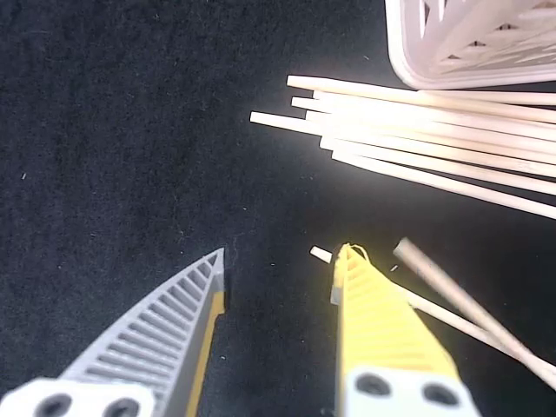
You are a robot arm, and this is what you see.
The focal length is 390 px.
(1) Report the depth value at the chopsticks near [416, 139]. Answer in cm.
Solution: 18.6
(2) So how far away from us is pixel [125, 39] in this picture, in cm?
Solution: 17.8
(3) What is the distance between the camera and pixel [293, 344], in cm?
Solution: 18.9
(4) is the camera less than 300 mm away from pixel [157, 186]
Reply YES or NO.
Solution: YES.
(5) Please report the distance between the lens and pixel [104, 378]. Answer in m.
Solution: 0.078
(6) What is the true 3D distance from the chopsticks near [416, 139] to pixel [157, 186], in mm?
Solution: 123
